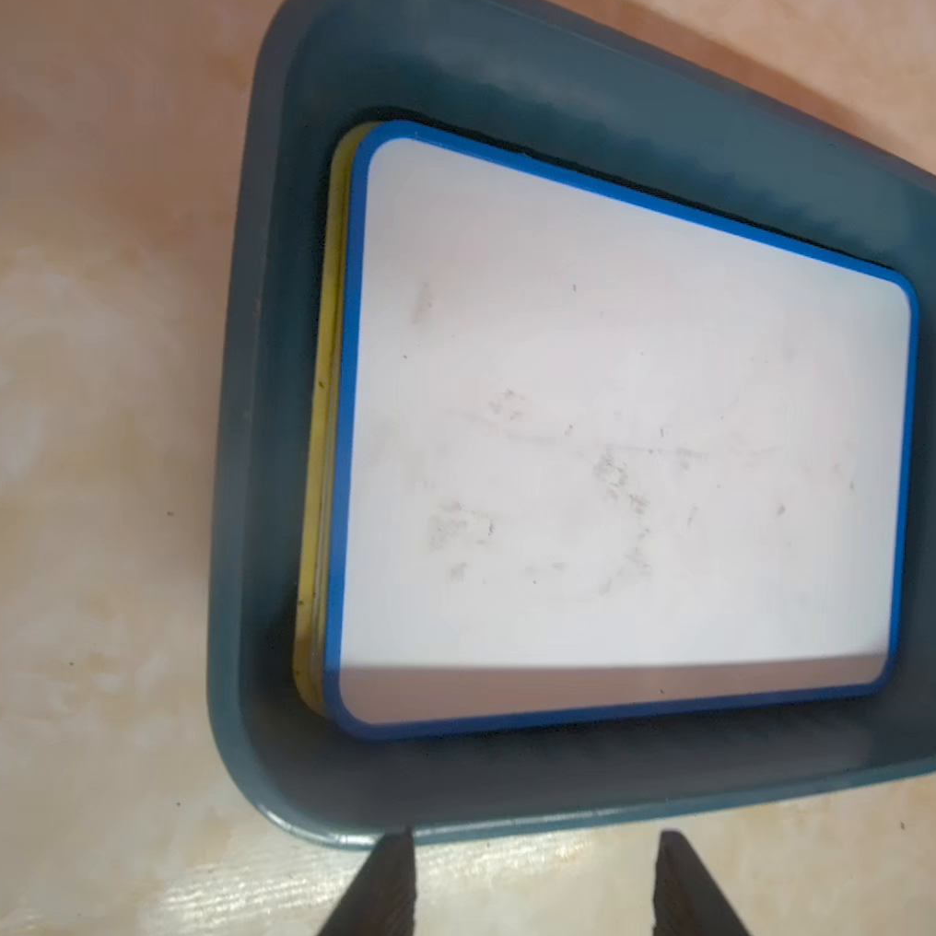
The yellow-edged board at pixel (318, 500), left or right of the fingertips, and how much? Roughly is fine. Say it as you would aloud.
left: three inches
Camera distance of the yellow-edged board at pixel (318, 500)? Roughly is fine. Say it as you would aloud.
nine inches
